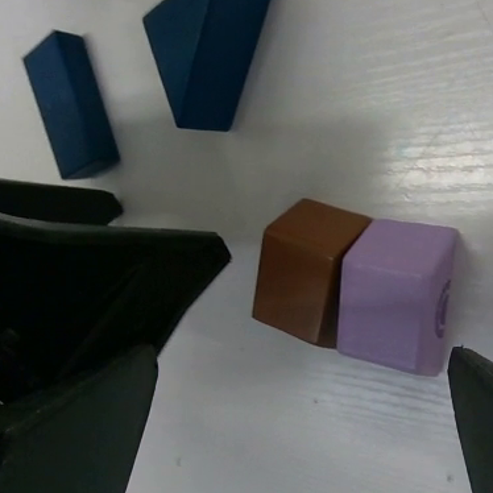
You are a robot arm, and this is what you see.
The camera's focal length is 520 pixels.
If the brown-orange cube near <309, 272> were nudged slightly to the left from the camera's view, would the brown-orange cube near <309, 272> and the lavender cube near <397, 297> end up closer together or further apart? further apart
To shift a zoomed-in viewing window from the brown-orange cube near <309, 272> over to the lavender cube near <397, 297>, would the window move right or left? right
